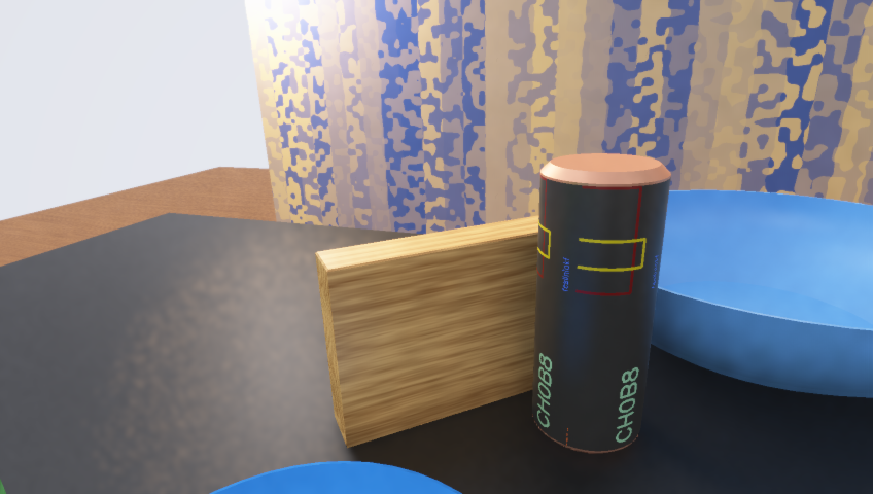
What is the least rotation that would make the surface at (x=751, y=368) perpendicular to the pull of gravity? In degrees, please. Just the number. 52
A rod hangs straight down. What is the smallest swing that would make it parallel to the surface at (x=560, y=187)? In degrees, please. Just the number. 0
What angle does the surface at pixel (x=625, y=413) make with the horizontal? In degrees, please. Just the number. 90
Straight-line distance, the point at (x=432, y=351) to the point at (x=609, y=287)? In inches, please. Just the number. 3.6
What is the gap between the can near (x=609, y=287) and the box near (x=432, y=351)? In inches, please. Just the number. 0.3
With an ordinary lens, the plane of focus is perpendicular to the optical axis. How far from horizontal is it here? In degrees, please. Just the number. 71
